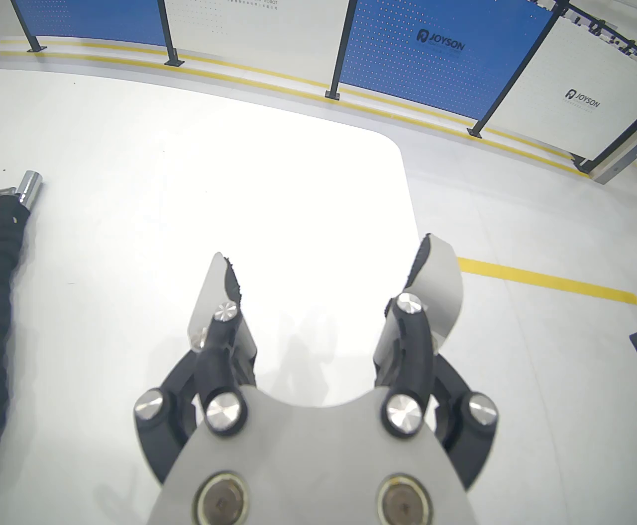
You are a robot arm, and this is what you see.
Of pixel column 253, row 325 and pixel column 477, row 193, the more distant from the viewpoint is pixel column 477, row 193.
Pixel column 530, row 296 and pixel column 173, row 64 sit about 3.27 m from each other.
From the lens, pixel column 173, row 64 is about 2.06 m away.
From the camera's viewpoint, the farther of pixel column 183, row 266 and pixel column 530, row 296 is pixel column 530, row 296.
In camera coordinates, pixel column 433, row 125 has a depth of 2.18 m.
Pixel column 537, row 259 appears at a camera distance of 1.43 m.
